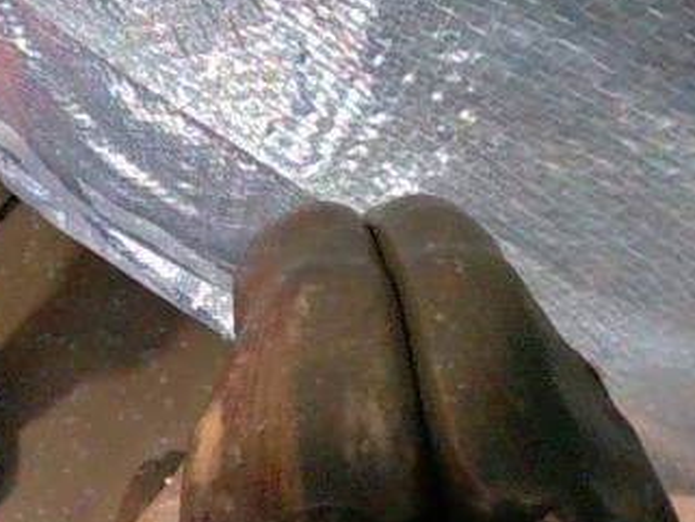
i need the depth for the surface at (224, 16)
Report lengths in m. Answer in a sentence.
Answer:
Along the camera's viewing axis, the surface at (224, 16) is 0.150 metres out.
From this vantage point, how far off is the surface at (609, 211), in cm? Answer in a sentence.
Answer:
The surface at (609, 211) is at a depth of 14.9 centimetres.
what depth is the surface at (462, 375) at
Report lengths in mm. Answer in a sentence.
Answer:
In camera coordinates, the surface at (462, 375) has a depth of 65 millimetres.
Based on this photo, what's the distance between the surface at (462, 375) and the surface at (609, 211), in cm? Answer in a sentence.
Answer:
In the real scene, the surface at (462, 375) and the surface at (609, 211) are separated by 9.2 centimetres, point to point.
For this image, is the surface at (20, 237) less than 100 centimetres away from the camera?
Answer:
yes
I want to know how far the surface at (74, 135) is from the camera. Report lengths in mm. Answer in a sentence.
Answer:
From where the picture was taken, the surface at (74, 135) is about 238 millimetres away.
